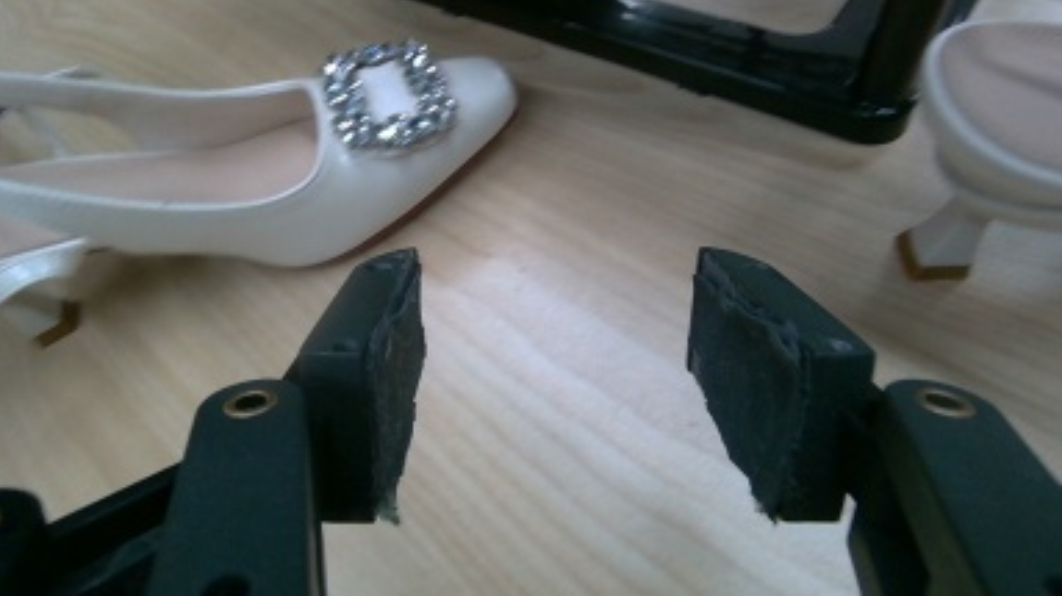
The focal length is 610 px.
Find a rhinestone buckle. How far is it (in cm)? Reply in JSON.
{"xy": [370, 131], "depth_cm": 20.6}
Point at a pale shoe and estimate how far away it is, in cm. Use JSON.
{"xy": [270, 173], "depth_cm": 23.3}
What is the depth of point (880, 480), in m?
0.07
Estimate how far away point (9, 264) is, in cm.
19.1
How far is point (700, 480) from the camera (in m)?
0.16
